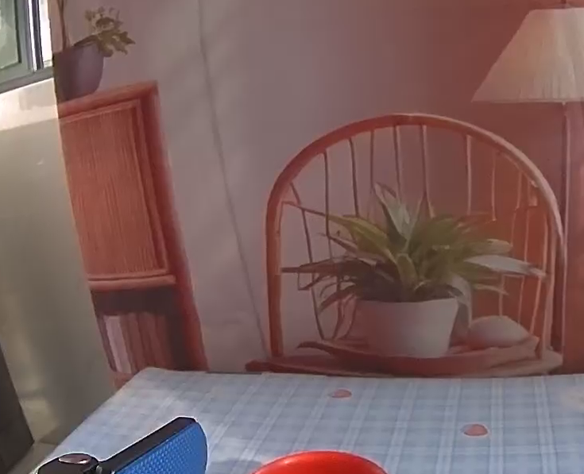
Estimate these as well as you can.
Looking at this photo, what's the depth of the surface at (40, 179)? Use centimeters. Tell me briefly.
In camera coordinates, the surface at (40, 179) has a depth of 140.4 centimeters.
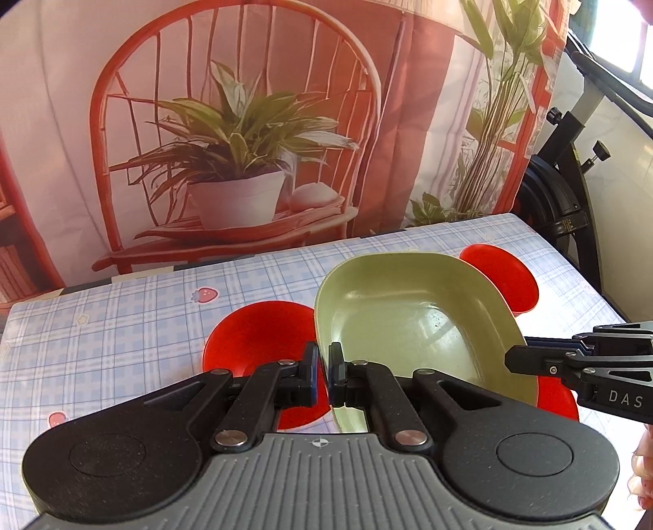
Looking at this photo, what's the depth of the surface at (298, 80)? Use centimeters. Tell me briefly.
In camera coordinates, the surface at (298, 80) has a depth of 33.6 centimeters.
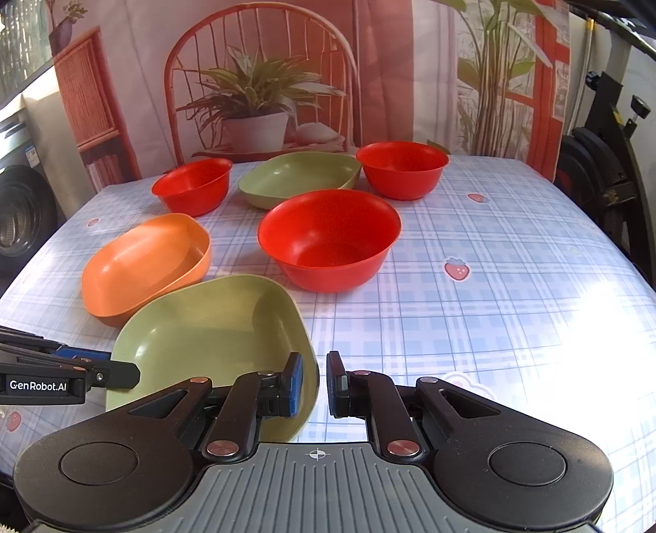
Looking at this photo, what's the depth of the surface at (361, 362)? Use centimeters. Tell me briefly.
In camera coordinates, the surface at (361, 362) has a depth of 21.1 centimeters.
